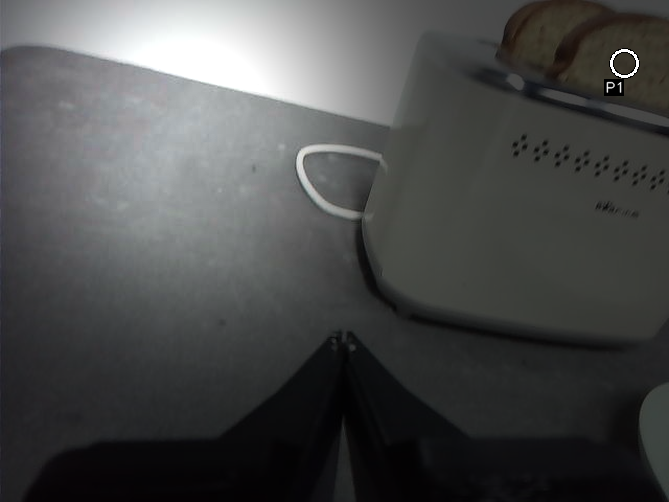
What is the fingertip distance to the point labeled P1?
approx. 10.4 inches
